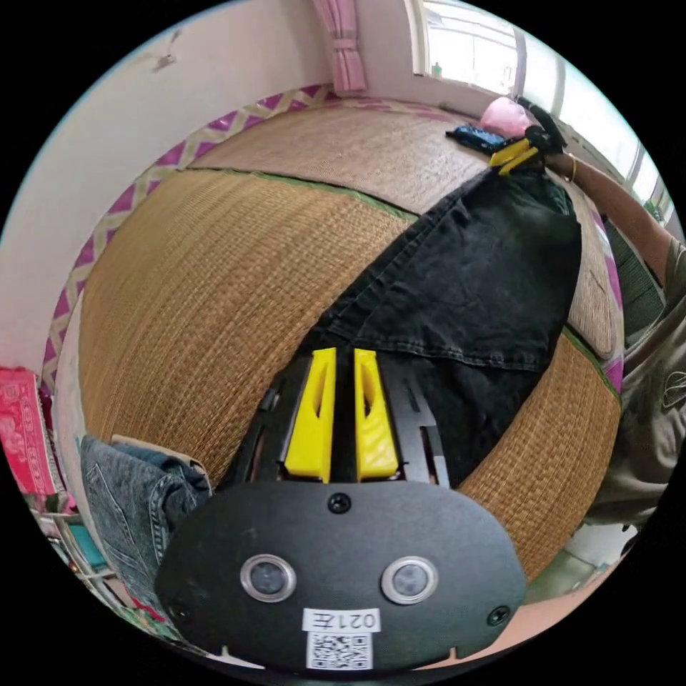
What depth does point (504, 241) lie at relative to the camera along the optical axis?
0.882 ft

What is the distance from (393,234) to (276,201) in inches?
11.29

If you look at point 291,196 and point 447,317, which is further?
point 291,196

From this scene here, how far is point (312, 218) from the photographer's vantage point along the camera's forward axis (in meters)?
0.335

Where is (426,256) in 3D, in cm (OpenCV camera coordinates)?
(12.5, -14.0, 27.5)

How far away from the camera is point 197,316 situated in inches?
11.94

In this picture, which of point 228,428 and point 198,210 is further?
point 198,210

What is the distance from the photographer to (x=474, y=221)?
11.39 inches

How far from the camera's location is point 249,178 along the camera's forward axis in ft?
1.444

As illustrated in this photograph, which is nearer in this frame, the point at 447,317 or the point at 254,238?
the point at 447,317

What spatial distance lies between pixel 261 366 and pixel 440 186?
0.527 meters

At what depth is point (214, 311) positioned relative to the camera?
300 millimetres

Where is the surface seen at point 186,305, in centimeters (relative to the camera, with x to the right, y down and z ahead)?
(-31.0, -8.4, 31.5)

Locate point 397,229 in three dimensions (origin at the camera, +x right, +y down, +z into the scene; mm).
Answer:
(91, -207, 306)

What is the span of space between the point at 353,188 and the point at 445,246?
0.808 ft

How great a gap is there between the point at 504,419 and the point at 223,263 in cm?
52.8

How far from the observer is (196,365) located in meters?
0.276

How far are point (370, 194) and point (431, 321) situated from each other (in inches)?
12.06

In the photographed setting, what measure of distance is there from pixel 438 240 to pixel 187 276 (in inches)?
19.51

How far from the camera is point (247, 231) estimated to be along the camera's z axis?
349 mm

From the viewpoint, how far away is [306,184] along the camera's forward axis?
383 millimetres
